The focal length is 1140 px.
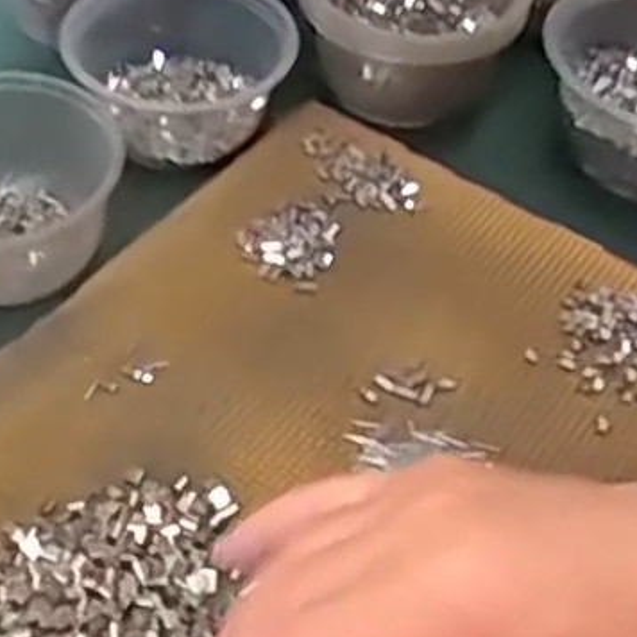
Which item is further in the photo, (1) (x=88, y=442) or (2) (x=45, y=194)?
(2) (x=45, y=194)

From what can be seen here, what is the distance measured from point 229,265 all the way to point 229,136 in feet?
0.259

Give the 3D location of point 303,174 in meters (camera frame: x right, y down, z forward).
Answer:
(-0.008, -0.071, 0.558)

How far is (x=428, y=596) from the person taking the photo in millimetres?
285

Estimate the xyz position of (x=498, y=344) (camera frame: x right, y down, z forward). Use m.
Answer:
(0.077, 0.011, 0.495)

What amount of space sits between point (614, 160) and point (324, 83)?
0.151m

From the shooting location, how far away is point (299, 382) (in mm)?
476

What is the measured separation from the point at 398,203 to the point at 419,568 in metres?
0.287

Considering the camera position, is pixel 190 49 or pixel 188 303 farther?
pixel 190 49

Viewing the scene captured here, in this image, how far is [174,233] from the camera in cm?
53.2

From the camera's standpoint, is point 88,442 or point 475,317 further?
point 475,317

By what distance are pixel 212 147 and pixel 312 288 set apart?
102 millimetres

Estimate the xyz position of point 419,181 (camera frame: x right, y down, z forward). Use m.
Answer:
(0.049, -0.067, 0.556)

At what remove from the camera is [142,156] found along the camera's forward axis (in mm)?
557

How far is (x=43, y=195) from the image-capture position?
0.544 m

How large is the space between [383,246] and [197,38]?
0.164 metres

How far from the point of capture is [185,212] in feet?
1.781

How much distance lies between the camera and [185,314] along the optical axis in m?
0.499

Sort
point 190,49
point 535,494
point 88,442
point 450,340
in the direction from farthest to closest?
point 190,49 > point 450,340 > point 88,442 > point 535,494

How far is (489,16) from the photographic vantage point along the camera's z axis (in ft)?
1.927

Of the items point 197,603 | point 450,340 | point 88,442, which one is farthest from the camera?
point 450,340

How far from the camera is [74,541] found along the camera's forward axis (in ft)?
1.356

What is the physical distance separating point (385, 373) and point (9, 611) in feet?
0.591
